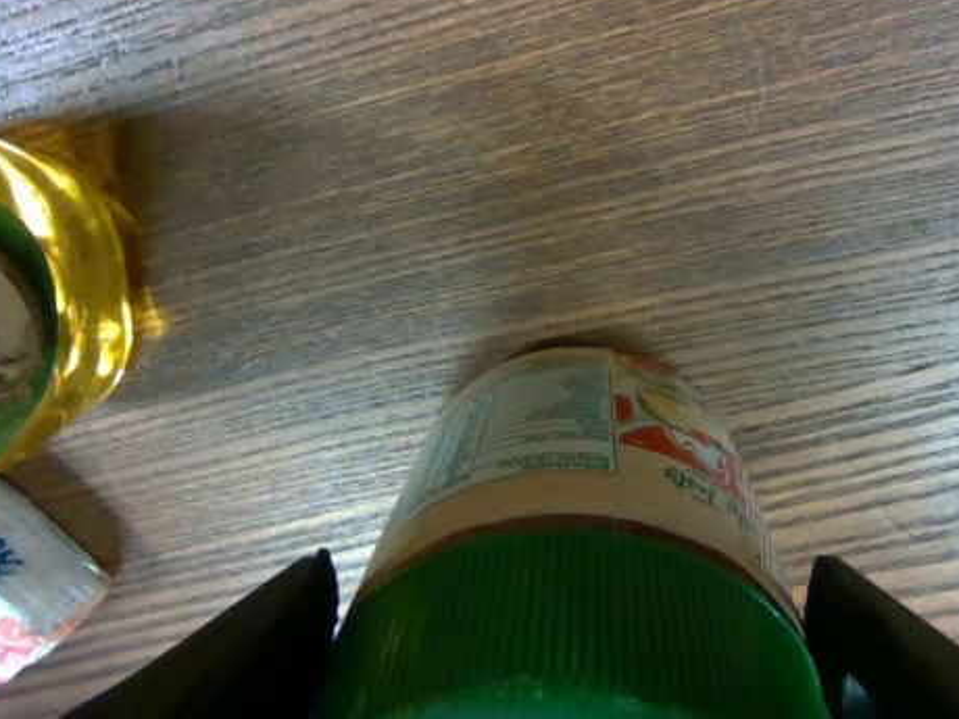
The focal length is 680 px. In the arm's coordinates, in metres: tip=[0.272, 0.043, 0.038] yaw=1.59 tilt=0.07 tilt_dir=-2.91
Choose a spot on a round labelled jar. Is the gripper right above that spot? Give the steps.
Round labelled jar: at (572, 594)
Where the gripper would land: (573, 419)
Offset right in the image ≈ 0.000 m
Offset up in the image ≈ 0.018 m (measured in the arm's xy plane; from this camera angle, the point appears below the landing spot)
Image right, in the arm's axes = (cos(yaw), sin(yaw)) = (cos(1.59), sin(1.59)) = (-0.019, 1.000)
Image up, in the arm's axes = (-sin(yaw), cos(yaw)) = (-1.000, -0.019)
Move = offset right × image right + offset up × image up = 0.000 × (-0.019, 1.000) + 0.018 × (-1.000, -0.019) = (-0.018, 0.000) m
Target = tip + move = (0.272, 0.043) + (-0.018, 0.000) = (0.254, 0.043) m
Length of the move = √((-0.018)² + 0.000²) = 0.018 m
Lined up (within 0.02 m)? 0.018 < 0.02, so yes
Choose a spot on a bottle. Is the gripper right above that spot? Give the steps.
Bottle: at (21, 336)
Where the gripper would land: (573, 419)
Offset right in the image ≈ -0.091 m
Offset up in the image ≈ 0.028 m
Image right, in the arm's axes = (cos(yaw), sin(yaw)) = (cos(1.59), sin(1.59)) = (-0.019, 1.000)
Image up, in the arm's axes = (-sin(yaw), cos(yaw)) = (-1.000, -0.019)
Move = offset right × image right + offset up × image up = -0.091 × (-0.019, 1.000) + 0.028 × (-1.000, -0.019) = (-0.026, -0.092) m
Target = tip + move = (0.272, 0.043) + (-0.026, -0.092) = (0.246, -0.049) m
Length of the move = √((-0.026)² + (-0.092)²) = 0.096 m
Lined up (within 0.02 m)? 0.096 ≥ 0.02, so no
